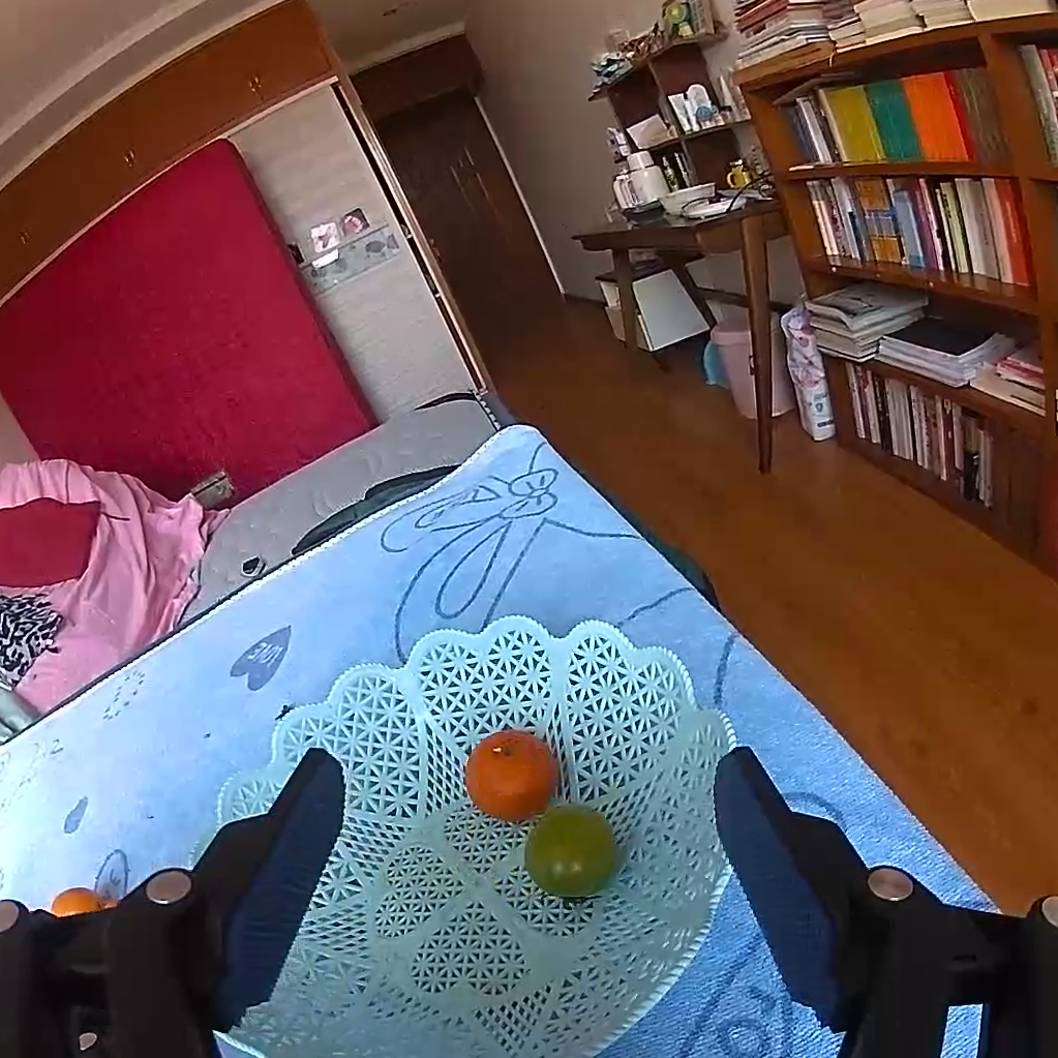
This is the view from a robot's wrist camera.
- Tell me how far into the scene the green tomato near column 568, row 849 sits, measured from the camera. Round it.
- 8 inches.
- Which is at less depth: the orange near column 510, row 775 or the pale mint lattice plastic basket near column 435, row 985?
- The pale mint lattice plastic basket.
